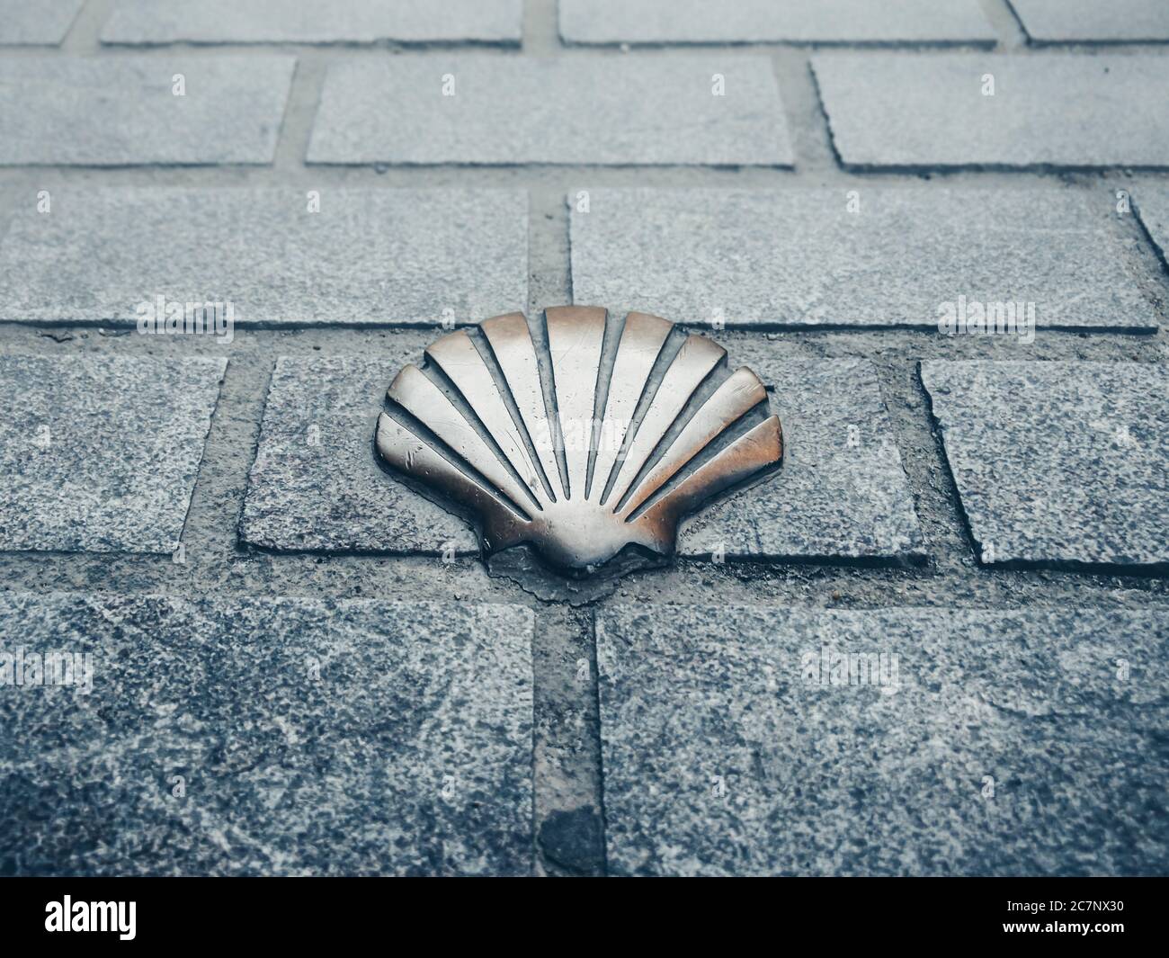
**Question:** how far between the granite paving stone at (853, 254) and the metal shell marker at (579, 429)
Answer in inches.
**Answer:** About 5.3 inches.

**Question:** how big is the metal shell marker at (579, 429) lengthwise
Answer in inches.
**Answer:** About 4.8 inches.

**Question:** Compute the depth of the metal shell marker at (579, 429) in camera coordinates. Answer in inches.
**Answer:** About 16.1 inches.

**Question:** What's your best estimate of how long the granite paving stone at (853, 254) is? Answer in inches.
**Answer:** About 7.7 inches.

